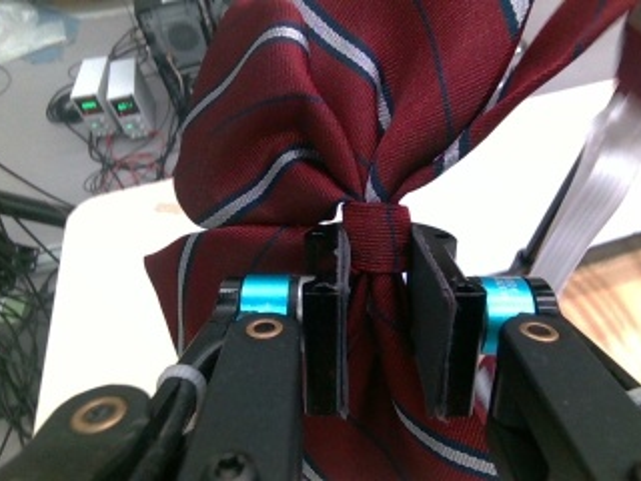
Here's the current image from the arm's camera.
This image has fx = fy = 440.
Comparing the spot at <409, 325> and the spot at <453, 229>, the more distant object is the spot at <453, 229>.
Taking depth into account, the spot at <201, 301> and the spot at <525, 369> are 3.5 in apart.
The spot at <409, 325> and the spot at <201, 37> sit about 51.2 in from each other.
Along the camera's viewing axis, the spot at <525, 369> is 2.4 in out.
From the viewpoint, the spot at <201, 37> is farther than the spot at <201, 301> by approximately 42.7 in.
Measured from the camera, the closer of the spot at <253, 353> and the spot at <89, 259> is the spot at <253, 353>.
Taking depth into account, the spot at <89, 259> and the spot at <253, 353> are 11.1 in apart.
